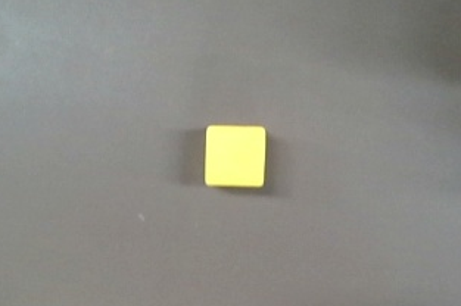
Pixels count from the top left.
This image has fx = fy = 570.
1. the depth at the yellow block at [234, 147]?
The camera is 477 mm from the yellow block at [234, 147].
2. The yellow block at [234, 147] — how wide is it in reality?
It measures about 49 mm.
